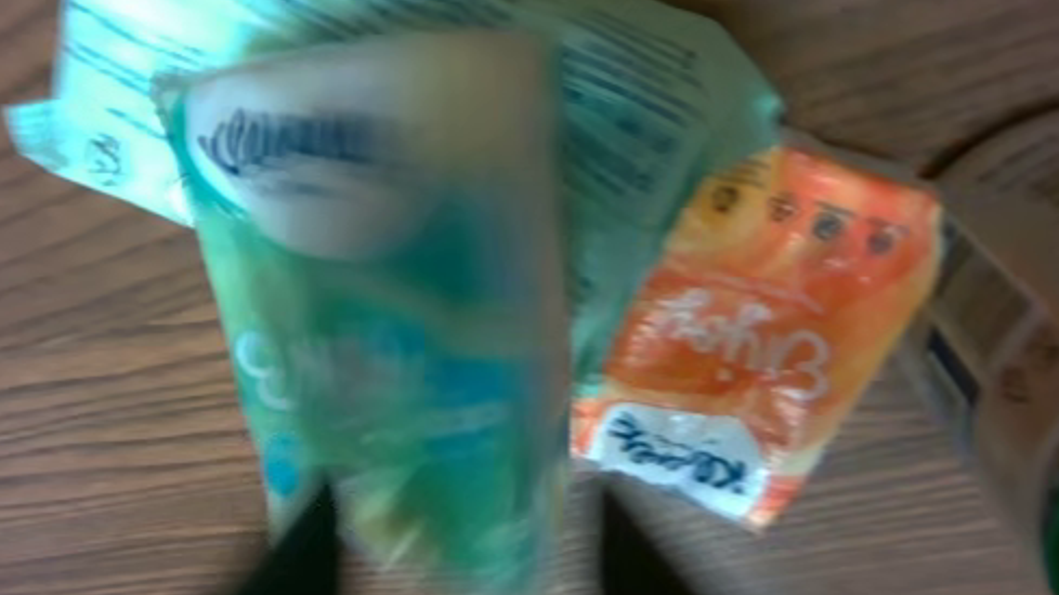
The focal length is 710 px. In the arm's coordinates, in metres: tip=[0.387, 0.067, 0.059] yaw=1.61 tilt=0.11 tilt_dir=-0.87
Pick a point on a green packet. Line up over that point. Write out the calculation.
Green packet: pixel (367, 150)
Where the gripper would land: (486, 505)
Offset right in the picture ≈ -0.014 m
Offset up in the picture ≈ 0.047 m
Picture right, in the arm's axes = (cos(yaw), sin(yaw)) = (cos(1.61), sin(1.61)) = (-0.039, 0.999)
Picture up, in the arm's axes = (-sin(yaw), cos(yaw)) = (-0.999, -0.039)
Move = offset right × picture right + offset up × picture up = -0.014 × (-0.039, 0.999) + 0.047 × (-0.999, -0.039) = (-0.046, -0.016) m
Target = tip + move = (0.387, 0.067) + (-0.046, -0.016) = (0.341, 0.051) m
Distance to move = √((-0.046)² + (-0.016)²) = 0.049 m
Already lined up (within 0.02 m)? 0.049 ≥ 0.02, so no
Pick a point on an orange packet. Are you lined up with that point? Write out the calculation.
Orange packet: pixel (785, 291)
Where the gripper would land: (486, 505)
Offset right in the picture ≈ 0.047 m
Offset up in the picture ≈ 0.014 m
Picture right, in the arm's axes = (cos(yaw), sin(yaw)) = (cos(1.61), sin(1.61)) = (-0.039, 0.999)
Picture up, in the arm's axes = (-sin(yaw), cos(yaw)) = (-0.999, -0.039)
Move = offset right × picture right + offset up × picture up = 0.047 × (-0.039, 0.999) + 0.014 × (-0.999, -0.039) = (-0.016, 0.046) m
Target = tip + move = (0.387, 0.067) + (-0.016, 0.046) = (0.371, 0.113) m
Distance to move = √((-0.016)² + 0.046²) = 0.049 m
Lined up (within 0.02 m)? 0.049 ≥ 0.02, so no
